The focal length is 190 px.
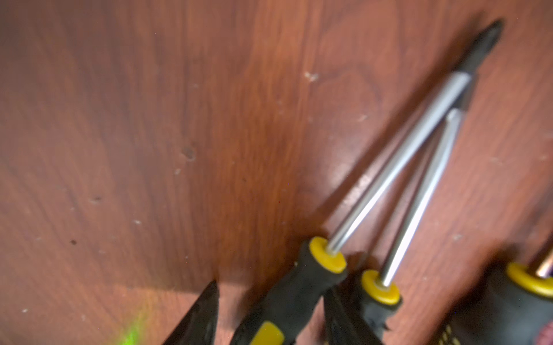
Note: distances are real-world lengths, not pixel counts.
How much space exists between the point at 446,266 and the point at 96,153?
5.92 inches

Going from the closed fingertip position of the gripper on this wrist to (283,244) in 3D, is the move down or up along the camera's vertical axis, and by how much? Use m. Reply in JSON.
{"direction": "up", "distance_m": 0.022}

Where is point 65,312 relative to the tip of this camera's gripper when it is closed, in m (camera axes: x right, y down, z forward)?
(-0.117, 0.022, 0.013)

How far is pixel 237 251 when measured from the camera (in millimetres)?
86

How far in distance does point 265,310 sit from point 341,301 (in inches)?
1.20

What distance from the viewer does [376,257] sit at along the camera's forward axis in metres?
0.087

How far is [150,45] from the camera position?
54mm

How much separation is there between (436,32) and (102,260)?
0.485 feet

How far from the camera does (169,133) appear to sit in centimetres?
6.4

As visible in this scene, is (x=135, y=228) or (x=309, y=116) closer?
(x=309, y=116)

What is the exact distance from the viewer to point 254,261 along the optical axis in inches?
3.49

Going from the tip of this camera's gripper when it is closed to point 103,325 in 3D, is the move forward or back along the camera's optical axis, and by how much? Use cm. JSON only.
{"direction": "forward", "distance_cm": 1.8}

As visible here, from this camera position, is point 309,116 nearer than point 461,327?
Yes

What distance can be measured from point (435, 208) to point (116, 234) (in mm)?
131

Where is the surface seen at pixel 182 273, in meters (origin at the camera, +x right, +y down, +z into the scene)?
(-0.043, 0.044, 0.093)

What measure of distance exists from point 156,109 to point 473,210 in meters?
0.120

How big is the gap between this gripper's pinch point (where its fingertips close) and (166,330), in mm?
76

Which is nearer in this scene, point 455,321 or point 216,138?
point 216,138

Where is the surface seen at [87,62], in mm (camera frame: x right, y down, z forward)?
(-53, -30, 55)

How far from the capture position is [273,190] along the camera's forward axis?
72mm

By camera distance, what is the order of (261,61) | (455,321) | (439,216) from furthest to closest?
(455,321) > (439,216) > (261,61)

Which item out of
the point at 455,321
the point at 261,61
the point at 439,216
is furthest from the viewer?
the point at 455,321

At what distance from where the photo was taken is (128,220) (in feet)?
0.261

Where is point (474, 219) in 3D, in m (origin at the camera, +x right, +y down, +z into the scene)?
(0.080, 0.017, 0.077)

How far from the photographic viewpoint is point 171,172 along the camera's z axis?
70 mm

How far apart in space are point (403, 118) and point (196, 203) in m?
0.078

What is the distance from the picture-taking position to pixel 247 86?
5.8 cm
